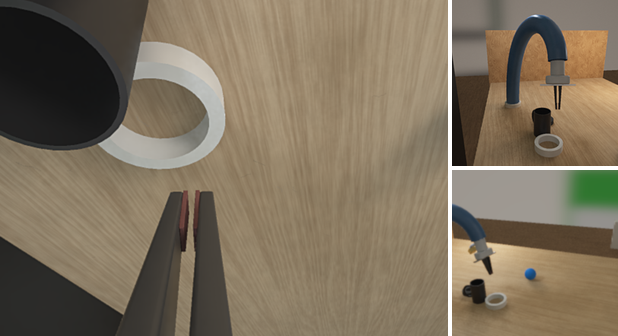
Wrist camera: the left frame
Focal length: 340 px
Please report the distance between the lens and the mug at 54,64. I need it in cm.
18.2 cm.
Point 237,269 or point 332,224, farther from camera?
Point 237,269 is the farther one.
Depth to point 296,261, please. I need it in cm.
Maybe 47.8 cm.
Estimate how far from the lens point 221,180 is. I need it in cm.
It's about 33.3 cm away.
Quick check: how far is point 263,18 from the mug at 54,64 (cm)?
My estimate is 12.6 cm.
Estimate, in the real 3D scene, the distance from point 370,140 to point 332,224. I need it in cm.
Approximately 14.1 cm.
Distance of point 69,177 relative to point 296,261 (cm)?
They're about 31.9 cm apart.
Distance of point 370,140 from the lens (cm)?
Point 370,140 sits about 30.2 cm away.
